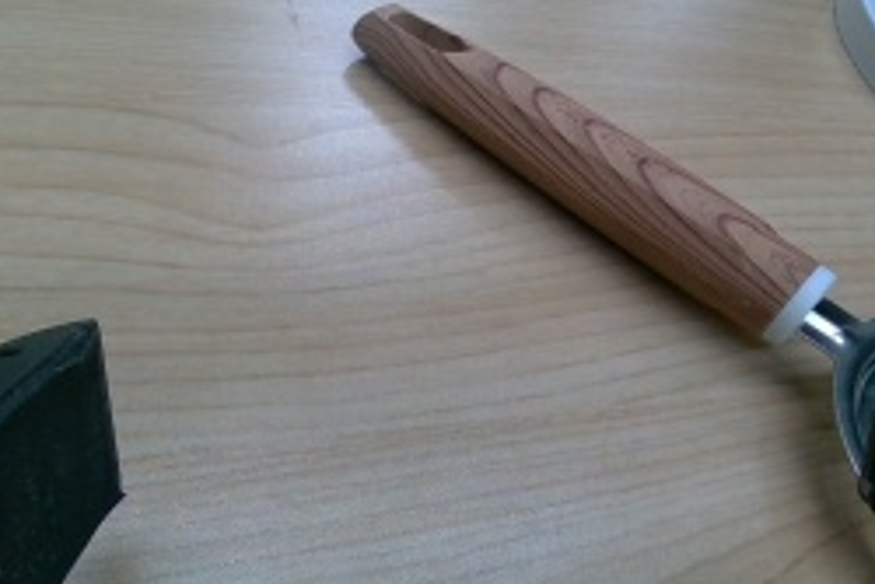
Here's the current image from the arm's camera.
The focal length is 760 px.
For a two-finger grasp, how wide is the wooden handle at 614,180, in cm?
1.9 centimetres.
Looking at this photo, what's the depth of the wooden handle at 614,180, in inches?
6.1 inches.
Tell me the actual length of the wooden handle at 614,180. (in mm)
119 millimetres.
